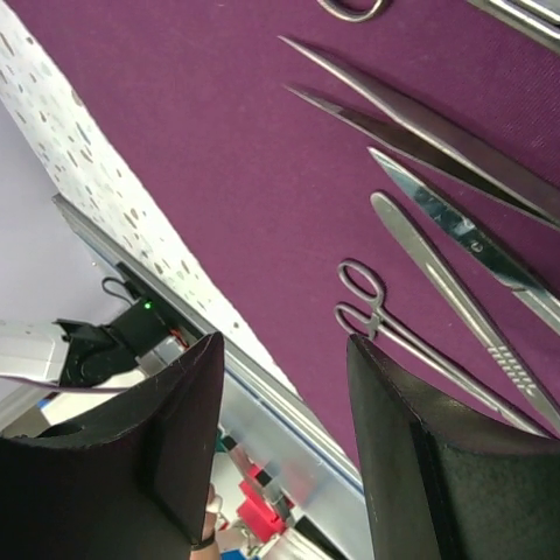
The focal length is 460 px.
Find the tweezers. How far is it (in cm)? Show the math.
Pixel: (426, 137)
Opposite edges: (455, 178), (477, 139)
Apparent span = √((477 − 455)² + (178 − 139)²) = 45 px
Actual span ≈ 1.1 cm
Depth = focal length × actual span / apparent span = 460 × 1.1 / 45 = 11.2 cm
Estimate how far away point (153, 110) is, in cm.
25.4
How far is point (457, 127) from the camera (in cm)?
12.2
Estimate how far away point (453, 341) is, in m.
0.187
